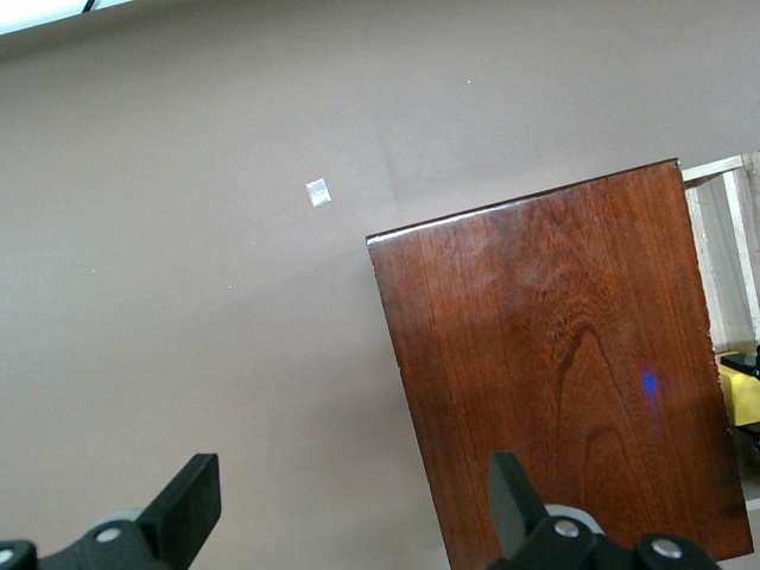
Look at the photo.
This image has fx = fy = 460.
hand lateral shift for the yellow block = Right: 12.7 inches.
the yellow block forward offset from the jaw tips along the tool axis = 9.2 inches.
